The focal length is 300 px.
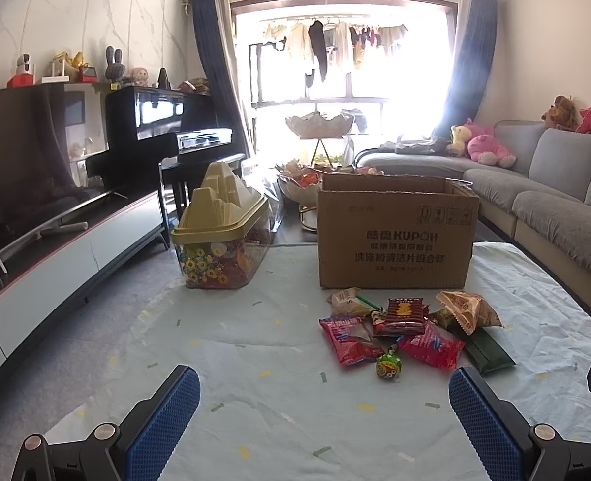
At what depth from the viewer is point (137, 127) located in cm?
163.1

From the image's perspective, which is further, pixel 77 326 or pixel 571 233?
pixel 77 326

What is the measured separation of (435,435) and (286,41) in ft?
13.17

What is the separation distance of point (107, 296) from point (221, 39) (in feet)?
8.20

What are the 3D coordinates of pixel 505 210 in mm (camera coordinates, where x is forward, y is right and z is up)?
(1320, 1097, 196)

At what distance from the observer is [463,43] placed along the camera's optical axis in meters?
2.17

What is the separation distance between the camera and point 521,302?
0.36m

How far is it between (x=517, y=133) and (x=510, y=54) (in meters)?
1.01

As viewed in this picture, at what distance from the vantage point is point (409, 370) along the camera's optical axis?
27.9 cm

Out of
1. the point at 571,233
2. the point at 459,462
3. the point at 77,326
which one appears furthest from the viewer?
the point at 77,326

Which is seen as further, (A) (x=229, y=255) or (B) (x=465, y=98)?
(B) (x=465, y=98)

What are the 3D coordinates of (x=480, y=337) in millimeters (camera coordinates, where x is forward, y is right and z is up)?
(297, 219, -110)

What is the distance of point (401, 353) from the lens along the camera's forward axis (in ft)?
1.00

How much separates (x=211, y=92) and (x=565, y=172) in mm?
3010

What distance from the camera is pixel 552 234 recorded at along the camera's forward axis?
0.89 m

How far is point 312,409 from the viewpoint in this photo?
248 millimetres

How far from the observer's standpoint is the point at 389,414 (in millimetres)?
231

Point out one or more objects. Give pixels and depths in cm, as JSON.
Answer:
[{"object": "dark red packet", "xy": [401, 317], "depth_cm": 31.1}, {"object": "small round green sweet", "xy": [388, 367], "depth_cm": 26.7}, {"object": "open cardboard box", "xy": [397, 237], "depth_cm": 40.4}, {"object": "dark green flat packet", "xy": [490, 356], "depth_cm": 26.5}, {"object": "gold mountain-shaped lid", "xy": [221, 203], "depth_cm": 46.2}, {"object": "pink-red packet", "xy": [431, 343], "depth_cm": 27.5}]
